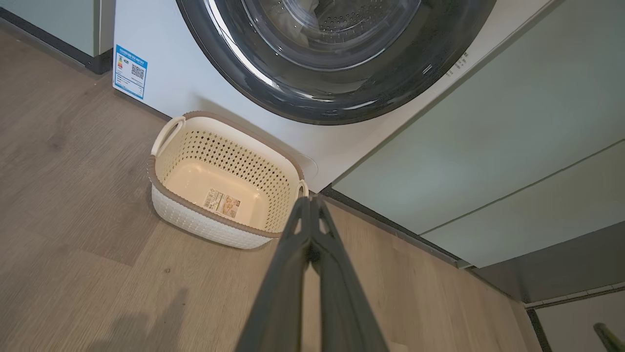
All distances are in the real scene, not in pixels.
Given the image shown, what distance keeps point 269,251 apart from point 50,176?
44.3cm

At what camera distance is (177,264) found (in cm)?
45.1

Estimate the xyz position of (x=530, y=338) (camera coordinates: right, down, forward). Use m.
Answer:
(1.033, 0.805, 1.080)

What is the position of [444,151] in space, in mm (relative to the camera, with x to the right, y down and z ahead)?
(312, -42, 572)

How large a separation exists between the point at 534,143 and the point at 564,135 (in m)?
0.057

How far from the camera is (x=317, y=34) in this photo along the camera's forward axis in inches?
16.69

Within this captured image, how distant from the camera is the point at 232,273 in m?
0.502

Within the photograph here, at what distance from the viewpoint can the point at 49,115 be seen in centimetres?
45.3

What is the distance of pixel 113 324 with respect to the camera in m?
0.356

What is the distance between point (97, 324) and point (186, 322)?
0.130 meters

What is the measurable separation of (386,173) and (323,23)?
1.289 feet

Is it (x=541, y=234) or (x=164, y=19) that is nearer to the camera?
(x=164, y=19)

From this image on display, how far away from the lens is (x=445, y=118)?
0.505 meters

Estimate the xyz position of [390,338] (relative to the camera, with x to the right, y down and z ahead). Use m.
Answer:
(0.218, 0.474, 0.663)

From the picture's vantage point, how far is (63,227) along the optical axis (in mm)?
381

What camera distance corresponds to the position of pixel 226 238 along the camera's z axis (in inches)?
18.40

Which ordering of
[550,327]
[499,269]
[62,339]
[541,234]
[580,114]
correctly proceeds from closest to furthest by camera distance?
[62,339] < [580,114] < [541,234] < [499,269] < [550,327]

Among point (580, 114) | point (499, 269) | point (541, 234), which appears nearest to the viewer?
point (580, 114)

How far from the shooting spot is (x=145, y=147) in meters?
0.536

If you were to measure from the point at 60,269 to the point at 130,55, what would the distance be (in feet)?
1.331

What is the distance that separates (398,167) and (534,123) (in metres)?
0.293

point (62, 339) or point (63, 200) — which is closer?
point (62, 339)
